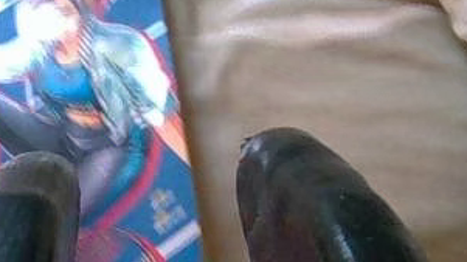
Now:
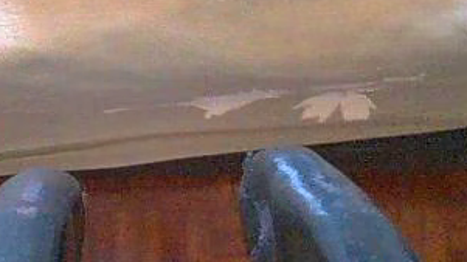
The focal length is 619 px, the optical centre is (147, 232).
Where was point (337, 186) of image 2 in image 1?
on the gripper
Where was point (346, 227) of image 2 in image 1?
on the gripper
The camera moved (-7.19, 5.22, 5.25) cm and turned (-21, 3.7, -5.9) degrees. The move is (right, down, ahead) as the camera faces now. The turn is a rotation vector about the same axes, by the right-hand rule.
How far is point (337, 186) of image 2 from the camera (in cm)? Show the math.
In image 1: it moves with the camera, so can't triangulate
Estimated depth ≈ 8.0 cm
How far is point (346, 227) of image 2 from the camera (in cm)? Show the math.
In image 1: it moves with the camera, so can't triangulate
Estimated depth ≈ 6.9 cm
